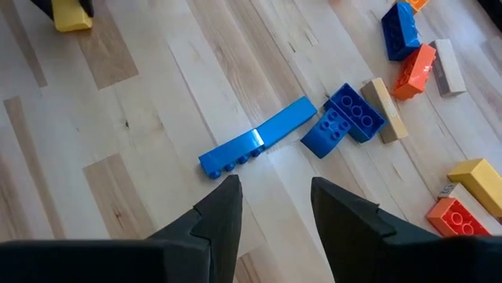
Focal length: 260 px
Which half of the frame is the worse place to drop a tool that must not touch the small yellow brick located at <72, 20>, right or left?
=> Left
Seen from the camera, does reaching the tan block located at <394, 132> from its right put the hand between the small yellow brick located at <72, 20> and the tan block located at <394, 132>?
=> No
